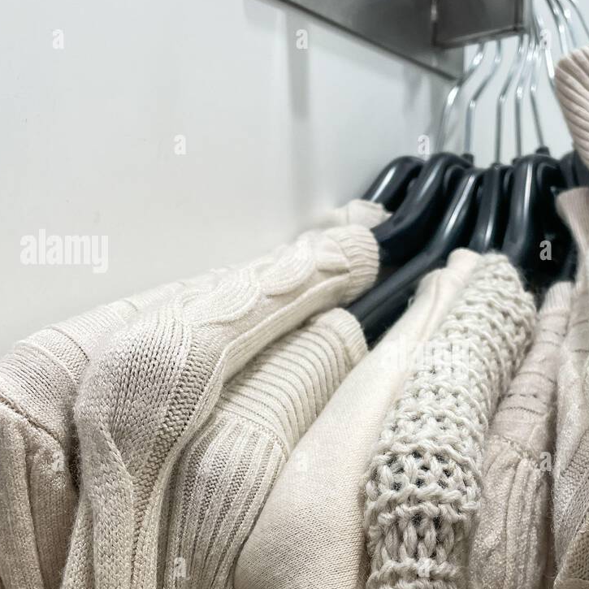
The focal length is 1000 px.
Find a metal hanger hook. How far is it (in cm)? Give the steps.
Location: (456, 93)
Opposite edges: (435, 149), (481, 43)
Size in pixels = sqrt((481 - 435)^2 + (149 - 43)^2) = 116 px
True size: about 10.3 cm
Depth = focal length * true size / size in pixels = 1000 * 10.3 / 116 = 88.8 cm
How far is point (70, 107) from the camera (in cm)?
59.1
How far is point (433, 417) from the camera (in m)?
0.505
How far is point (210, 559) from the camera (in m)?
0.497
